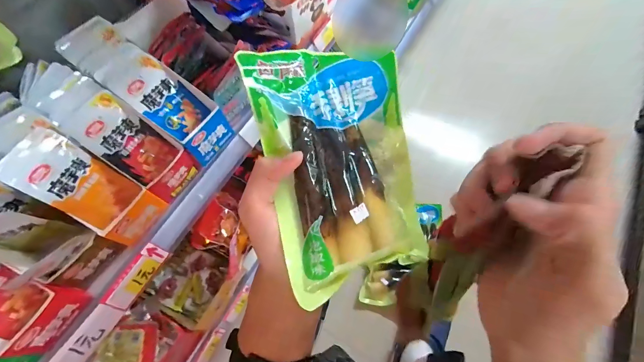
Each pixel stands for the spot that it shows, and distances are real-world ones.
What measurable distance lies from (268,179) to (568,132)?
0.634 feet

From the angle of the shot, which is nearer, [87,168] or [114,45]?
[87,168]

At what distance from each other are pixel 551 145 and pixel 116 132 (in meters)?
0.446

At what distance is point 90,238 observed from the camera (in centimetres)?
34.0

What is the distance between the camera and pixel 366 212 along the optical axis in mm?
252

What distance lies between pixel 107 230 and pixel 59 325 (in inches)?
4.74

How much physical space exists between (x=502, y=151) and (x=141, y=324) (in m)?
0.650

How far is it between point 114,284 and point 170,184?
0.473ft

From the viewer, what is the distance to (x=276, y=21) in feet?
1.595

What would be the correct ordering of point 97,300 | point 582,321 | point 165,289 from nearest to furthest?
point 582,321 → point 97,300 → point 165,289

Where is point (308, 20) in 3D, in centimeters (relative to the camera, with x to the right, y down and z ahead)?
(-2.4, -28.6, 52.5)

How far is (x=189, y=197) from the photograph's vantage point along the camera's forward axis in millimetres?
438

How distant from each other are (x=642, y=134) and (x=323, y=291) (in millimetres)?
1470

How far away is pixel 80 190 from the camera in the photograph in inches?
13.44

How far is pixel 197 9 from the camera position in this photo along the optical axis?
41.5 centimetres

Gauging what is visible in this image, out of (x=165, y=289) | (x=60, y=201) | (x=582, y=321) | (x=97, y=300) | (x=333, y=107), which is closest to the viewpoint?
(x=582, y=321)

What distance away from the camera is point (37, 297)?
336 mm

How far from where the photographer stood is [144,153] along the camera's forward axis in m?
0.396

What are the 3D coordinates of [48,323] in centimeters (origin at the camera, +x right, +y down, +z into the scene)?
(-30.3, 15.8, 32.7)

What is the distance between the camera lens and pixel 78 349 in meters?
0.361

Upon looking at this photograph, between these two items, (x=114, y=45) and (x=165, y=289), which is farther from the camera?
(x=165, y=289)

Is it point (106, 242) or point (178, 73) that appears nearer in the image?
point (106, 242)

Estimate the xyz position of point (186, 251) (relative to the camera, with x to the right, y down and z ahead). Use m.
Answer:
(-0.301, 0.156, 0.655)
